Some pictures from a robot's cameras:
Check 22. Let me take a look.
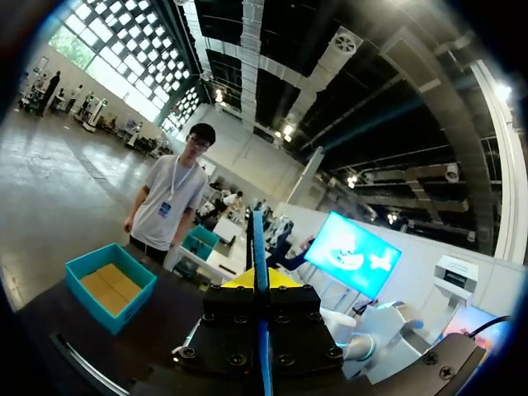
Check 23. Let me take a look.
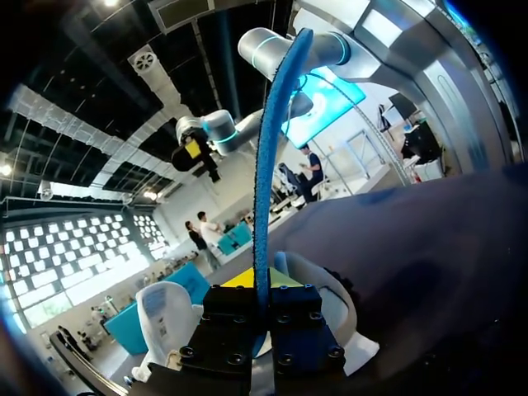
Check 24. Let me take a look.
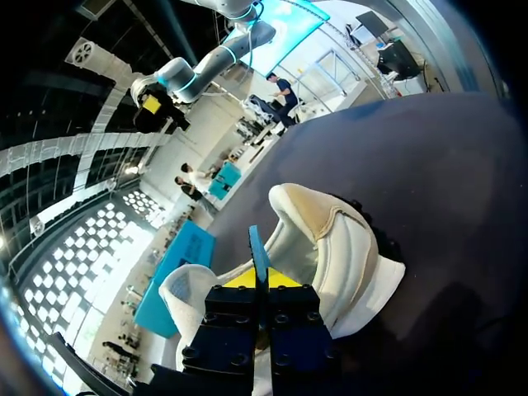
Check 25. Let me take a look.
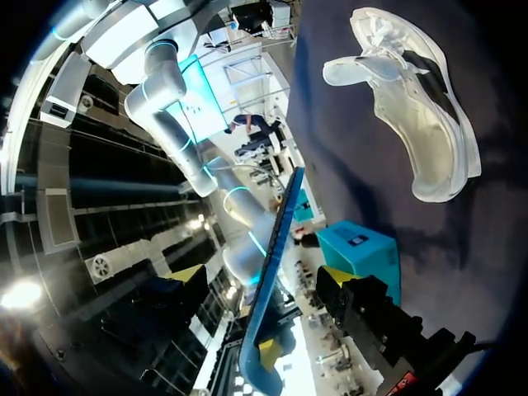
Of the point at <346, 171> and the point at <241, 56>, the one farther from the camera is the point at <241, 56>.
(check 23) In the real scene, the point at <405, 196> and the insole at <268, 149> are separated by 0.3 m, point to point.
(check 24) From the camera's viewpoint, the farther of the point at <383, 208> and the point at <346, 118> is the point at <346, 118>.
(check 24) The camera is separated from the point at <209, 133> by 6.0 m.
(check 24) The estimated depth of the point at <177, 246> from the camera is 0.5 m.
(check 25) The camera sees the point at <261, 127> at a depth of 3.4 m.
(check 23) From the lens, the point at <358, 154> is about 2.9 m away.
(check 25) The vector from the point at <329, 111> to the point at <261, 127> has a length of 3.2 m.
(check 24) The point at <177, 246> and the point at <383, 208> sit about 0.5 m from each other.
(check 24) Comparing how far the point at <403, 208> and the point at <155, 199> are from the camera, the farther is the point at <155, 199>.
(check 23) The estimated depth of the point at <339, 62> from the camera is 0.4 m.
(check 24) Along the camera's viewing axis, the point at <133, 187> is 6.3 m out.
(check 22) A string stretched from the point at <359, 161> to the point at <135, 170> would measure 7.5 m.
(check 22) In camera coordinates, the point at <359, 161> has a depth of 5.1 m.
